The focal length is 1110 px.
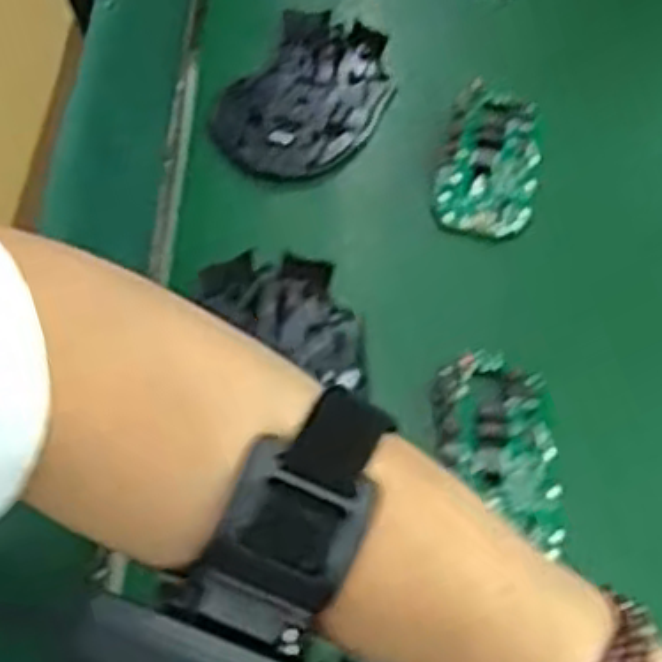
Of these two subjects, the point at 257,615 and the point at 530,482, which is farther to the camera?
the point at 530,482

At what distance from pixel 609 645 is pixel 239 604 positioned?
3.78 inches

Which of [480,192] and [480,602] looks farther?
[480,192]

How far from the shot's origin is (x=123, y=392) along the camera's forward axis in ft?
0.923

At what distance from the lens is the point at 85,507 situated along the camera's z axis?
29.8 cm

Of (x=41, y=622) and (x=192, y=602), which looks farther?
(x=41, y=622)

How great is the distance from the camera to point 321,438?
0.292 meters

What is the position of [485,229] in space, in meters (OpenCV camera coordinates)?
(0.069, -0.045, 0.505)

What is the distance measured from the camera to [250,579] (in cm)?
29.1

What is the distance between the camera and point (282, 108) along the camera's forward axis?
537 millimetres

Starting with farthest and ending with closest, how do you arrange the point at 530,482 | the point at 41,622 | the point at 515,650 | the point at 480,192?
the point at 480,192 → the point at 530,482 → the point at 41,622 → the point at 515,650

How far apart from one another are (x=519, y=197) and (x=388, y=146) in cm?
7.0

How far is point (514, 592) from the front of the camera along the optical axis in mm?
283

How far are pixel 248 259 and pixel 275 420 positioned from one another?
187 mm

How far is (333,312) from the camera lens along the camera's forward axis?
0.466 m

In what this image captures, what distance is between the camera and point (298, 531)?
0.911 ft

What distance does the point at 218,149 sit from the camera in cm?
52.6

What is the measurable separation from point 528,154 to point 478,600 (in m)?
0.301

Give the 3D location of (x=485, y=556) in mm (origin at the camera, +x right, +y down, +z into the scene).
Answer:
(40, 58, 287)

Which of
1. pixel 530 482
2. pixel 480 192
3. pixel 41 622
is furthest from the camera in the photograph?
pixel 480 192

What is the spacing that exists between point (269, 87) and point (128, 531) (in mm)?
306

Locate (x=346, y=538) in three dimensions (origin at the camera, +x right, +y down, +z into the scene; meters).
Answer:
(0.004, 0.053, 0.281)

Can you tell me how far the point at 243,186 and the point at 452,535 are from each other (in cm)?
26.7
